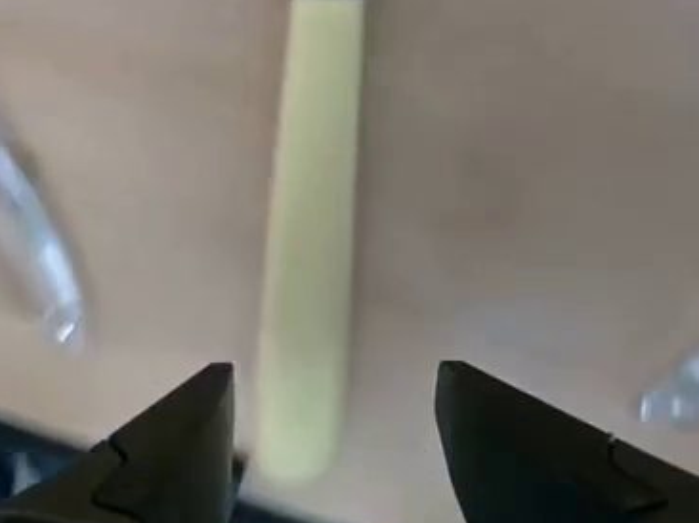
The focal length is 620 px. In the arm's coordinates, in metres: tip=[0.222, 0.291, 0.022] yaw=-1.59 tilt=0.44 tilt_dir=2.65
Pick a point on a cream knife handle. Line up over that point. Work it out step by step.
Cream knife handle: at (310, 220)
Where the gripper would land: (355, 279)
Error right in the image ≈ -0.010 m
Error up in the image ≈ 0.013 m
Image right, in the arm's axes = (cos(yaw), sin(yaw)) = (cos(-1.59), sin(-1.59)) = (-0.019, -1.000)
Image up, in the arm's axes = (-sin(yaw), cos(yaw)) = (1.000, -0.019)
Move = error right × image right + error up × image up = -0.010 × (-0.019, -1.000) + 0.013 × (1.000, -0.019) = (0.013, 0.010) m
New position = tip + move = (0.222, 0.291) + (0.013, 0.010) = (0.235, 0.301) m
Distance to move = √(0.013² + 0.010²) = 0.016 m
Lined up before the move (within 0.02 m)? 0.016 < 0.02, so yes
